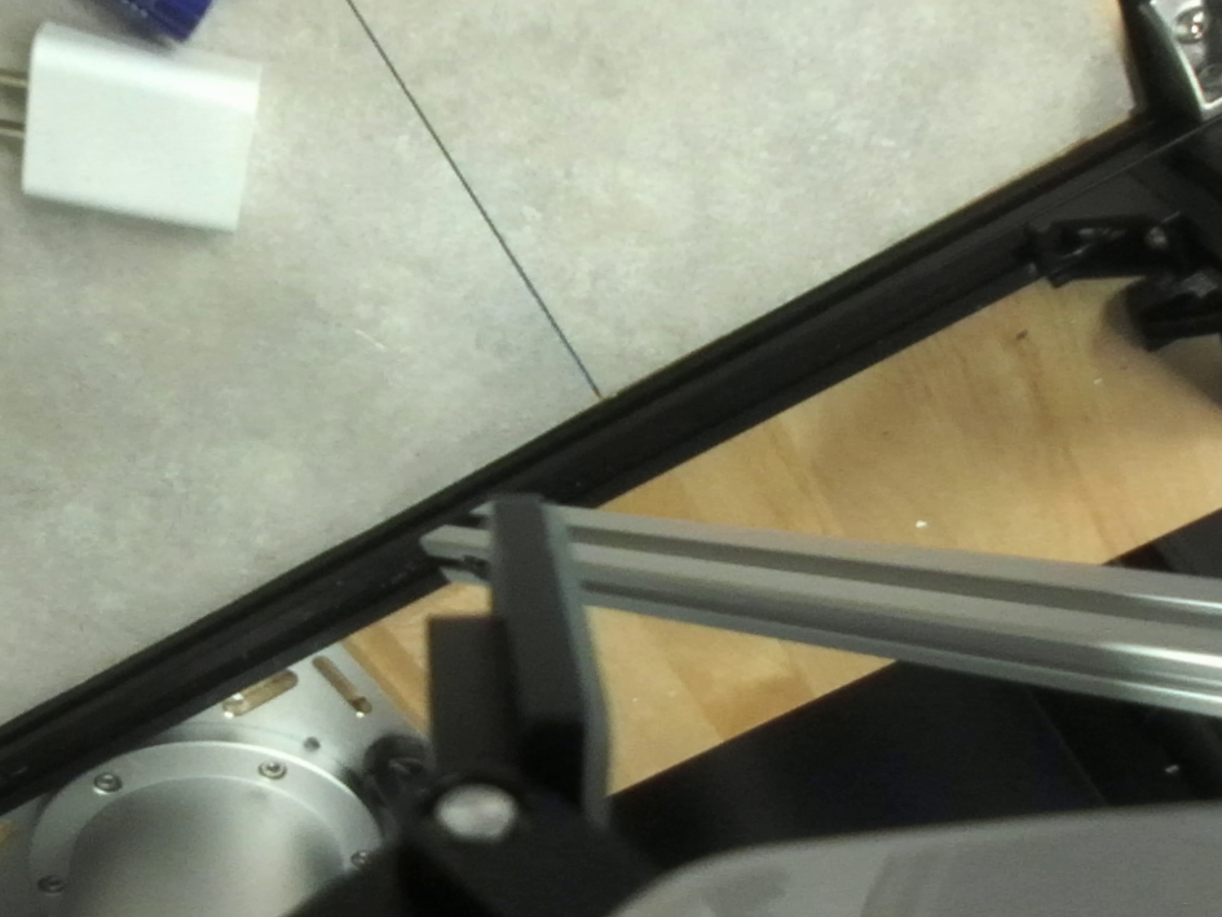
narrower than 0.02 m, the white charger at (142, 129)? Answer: no
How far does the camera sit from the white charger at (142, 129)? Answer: Depth: 32.5 cm.
